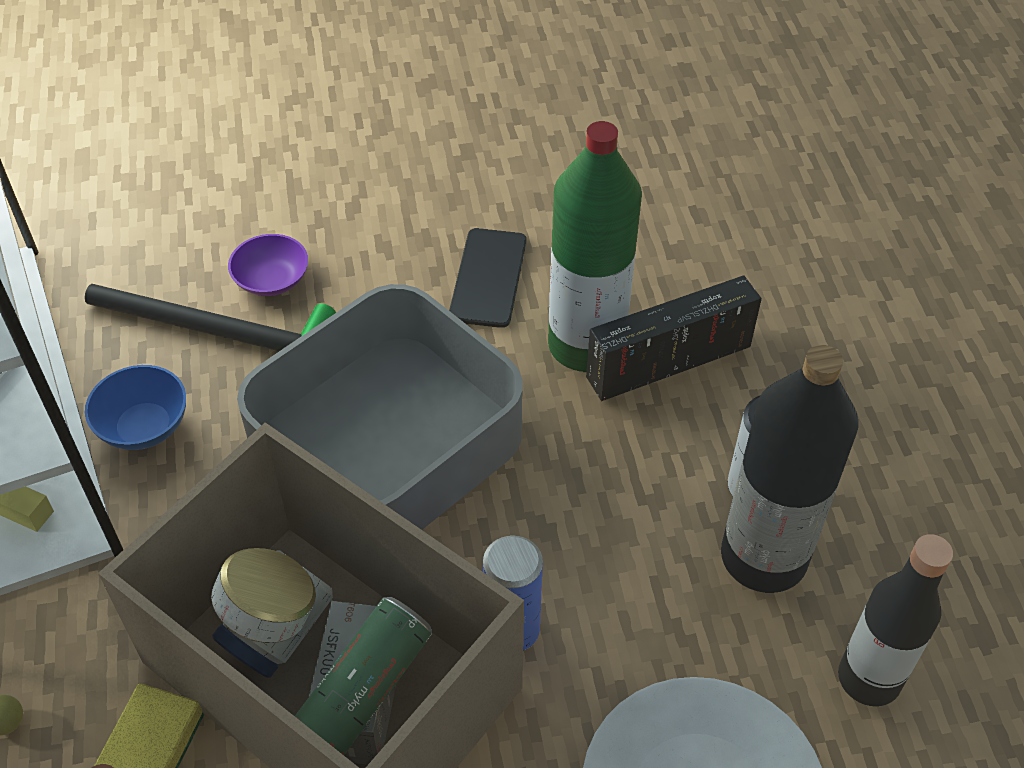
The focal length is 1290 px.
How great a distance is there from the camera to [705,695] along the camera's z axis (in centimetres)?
118.5

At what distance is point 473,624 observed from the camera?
3.800 feet

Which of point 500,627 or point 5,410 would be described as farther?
point 5,410

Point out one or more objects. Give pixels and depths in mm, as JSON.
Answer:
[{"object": "bottle", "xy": [591, 245], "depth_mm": 1284}, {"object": "bin", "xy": [393, 400], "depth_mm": 1413}]

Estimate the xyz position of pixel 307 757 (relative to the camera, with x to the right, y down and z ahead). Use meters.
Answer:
(-0.164, 0.300, 1.036)

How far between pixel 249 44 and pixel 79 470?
0.84 m

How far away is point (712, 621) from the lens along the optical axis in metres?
1.25

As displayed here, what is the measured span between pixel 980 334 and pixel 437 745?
804mm

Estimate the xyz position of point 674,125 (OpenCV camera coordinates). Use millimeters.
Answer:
(214, -340, 1698)

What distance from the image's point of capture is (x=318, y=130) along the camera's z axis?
1690 mm

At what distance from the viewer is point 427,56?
5.859ft

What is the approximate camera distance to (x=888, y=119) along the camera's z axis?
1.71 metres

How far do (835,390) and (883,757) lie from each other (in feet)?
1.16

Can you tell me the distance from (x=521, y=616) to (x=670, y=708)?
193mm

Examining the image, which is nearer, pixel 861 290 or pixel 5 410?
pixel 5 410

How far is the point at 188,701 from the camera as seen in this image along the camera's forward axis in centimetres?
117.0

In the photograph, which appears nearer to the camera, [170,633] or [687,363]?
[170,633]

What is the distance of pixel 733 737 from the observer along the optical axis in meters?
1.17
